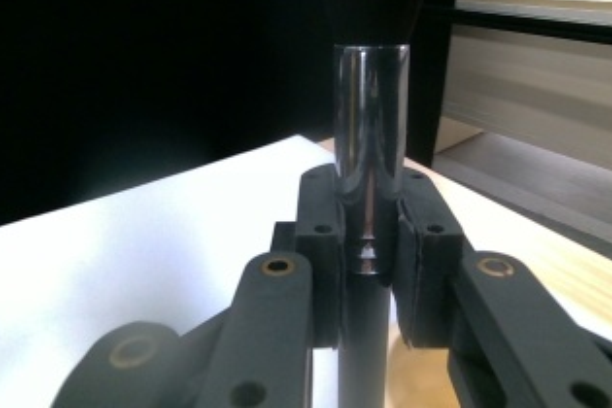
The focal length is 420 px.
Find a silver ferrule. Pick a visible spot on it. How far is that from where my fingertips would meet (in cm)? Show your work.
Where the fingertips would meet: pixel (357, 198), depth ≈ 11.2 cm
Silver ferrule: pixel (372, 65), depth ≈ 7.7 cm
Forward = object depth − fingertip depth = 7.7 − 11.2 = -3.5 cm
Right of the fingertips ≈ 0.0 cm
Down from the fingertips ≈ -2.6 cm
Straight-line distance = √(forward² + right² + down²) = √((-3.5)² + 0.0² + (-2.6)²) = 4.4 cm
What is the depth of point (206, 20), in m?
0.975
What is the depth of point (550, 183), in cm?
170.4
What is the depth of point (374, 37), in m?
0.075
